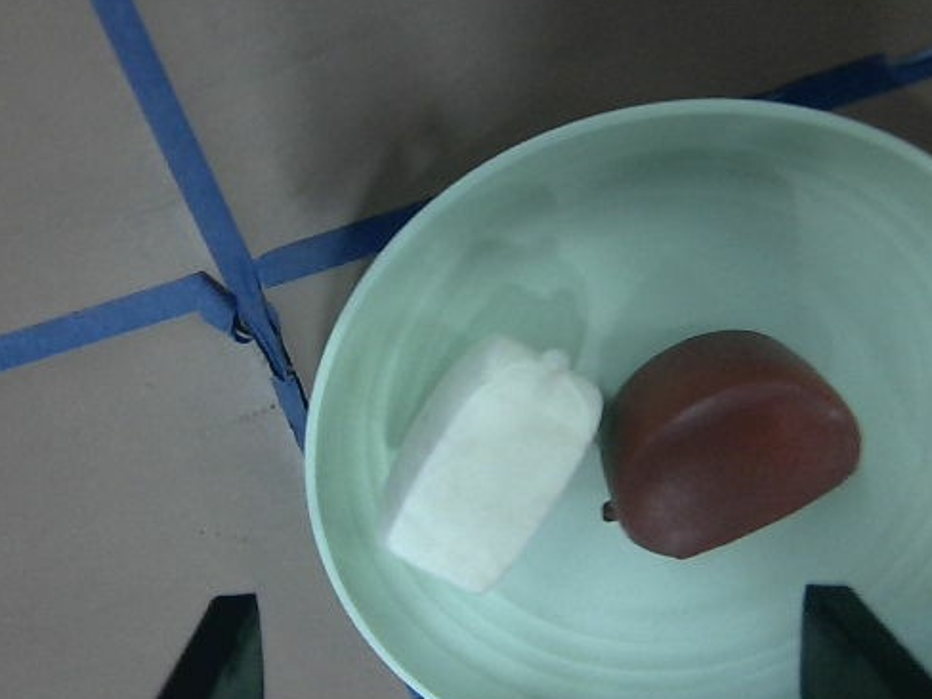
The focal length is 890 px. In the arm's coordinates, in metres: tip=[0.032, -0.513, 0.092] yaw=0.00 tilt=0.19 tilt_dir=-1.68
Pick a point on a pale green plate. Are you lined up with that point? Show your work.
Pale green plate: pixel (631, 232)
Going straight down, the gripper lands at: (513, 480)
Offset right in the image ≈ 0.032 m
Offset up in the image ≈ 0.050 m
Image right, in the arm's axes = (cos(yaw), sin(yaw)) = (cos(0.00), sin(0.00)) = (1.000, 0.000)
Image up, in the arm's axes = (-sin(yaw), cos(yaw)) = (0.000, 1.000)
Move = offset right × image right + offset up × image up = 0.032 × (1.000, 0.000) + 0.050 × (0.000, 1.000) = (0.032, 0.050) m
Goal = tip + move = (0.032, -0.513) + (0.032, 0.050) = (0.064, -0.463) m
Distance to move = √(0.032² + 0.050²) = 0.059 m
Lined up (within 0.02 m)? 0.059 ≥ 0.02, so no
